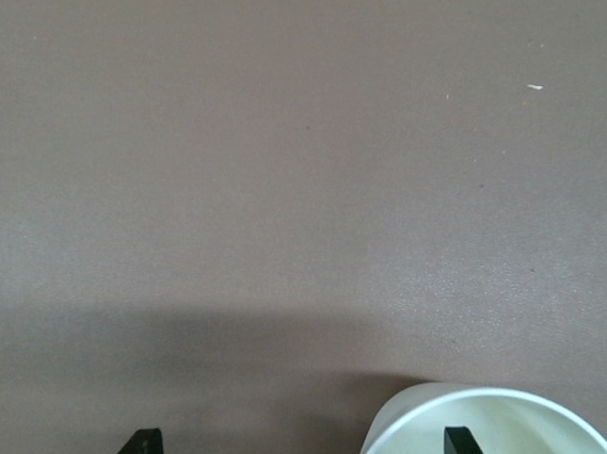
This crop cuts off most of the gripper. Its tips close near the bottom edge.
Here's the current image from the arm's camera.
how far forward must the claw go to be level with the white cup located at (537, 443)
About 20 mm.

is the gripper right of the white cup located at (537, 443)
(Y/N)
N.

